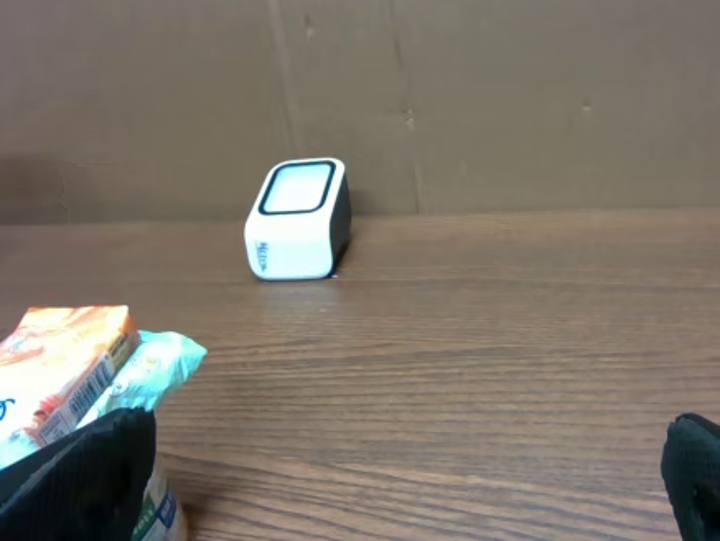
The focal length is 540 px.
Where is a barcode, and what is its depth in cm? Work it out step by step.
Pixel: (83, 398)
Opposite edges: (72, 413), (108, 368)
Apparent size = √((108 − 72)² + (413 − 368)²) = 58 px
True size ≈ 2.3 cm
Distance from the camera = focal length × true size ÷ apparent size = 540 × 2.3 ÷ 58 = 21.4 cm
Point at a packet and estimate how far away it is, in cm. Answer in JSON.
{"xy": [14, 406], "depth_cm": 20.7}
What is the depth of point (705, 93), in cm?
52.8
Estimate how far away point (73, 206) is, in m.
0.806
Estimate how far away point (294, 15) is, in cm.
58.9
